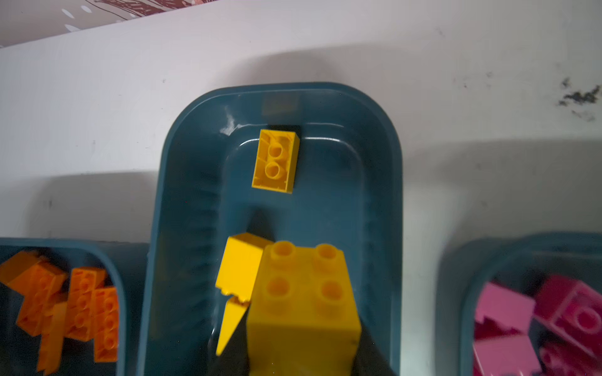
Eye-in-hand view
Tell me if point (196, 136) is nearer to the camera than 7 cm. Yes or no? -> no
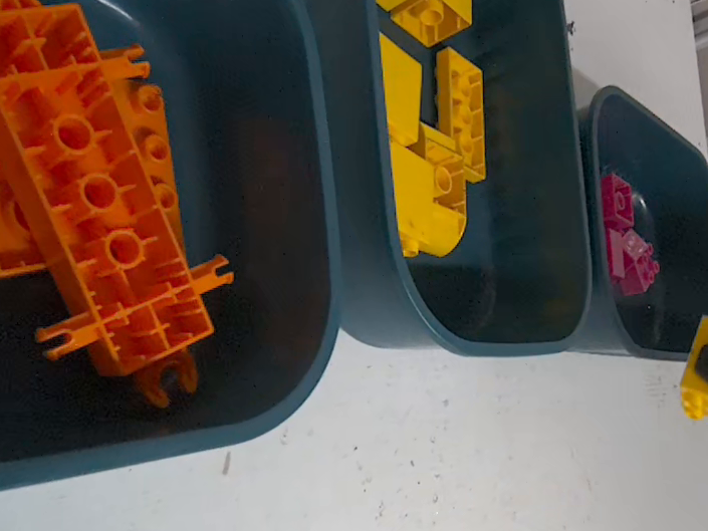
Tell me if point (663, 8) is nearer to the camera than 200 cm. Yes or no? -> yes
